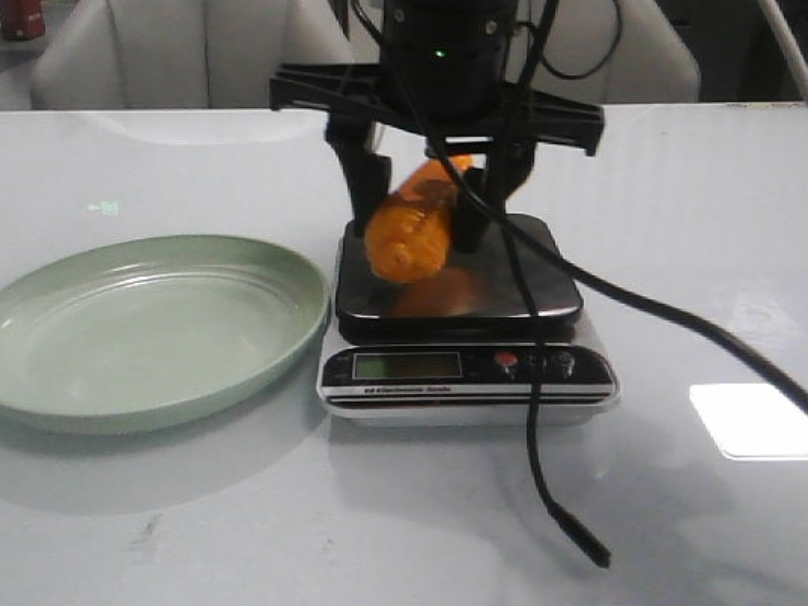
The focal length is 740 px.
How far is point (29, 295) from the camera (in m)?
0.45
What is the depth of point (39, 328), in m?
0.44
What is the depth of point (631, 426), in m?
0.37
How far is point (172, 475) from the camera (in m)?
0.34
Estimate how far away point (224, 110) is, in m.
1.22
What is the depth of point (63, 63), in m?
1.10
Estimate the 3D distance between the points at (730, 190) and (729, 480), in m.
0.41
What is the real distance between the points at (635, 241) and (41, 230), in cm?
47.9
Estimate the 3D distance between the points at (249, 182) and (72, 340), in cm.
30.8
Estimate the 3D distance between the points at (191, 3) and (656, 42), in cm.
74.2
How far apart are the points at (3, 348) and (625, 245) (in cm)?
42.8
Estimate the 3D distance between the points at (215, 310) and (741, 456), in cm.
30.6
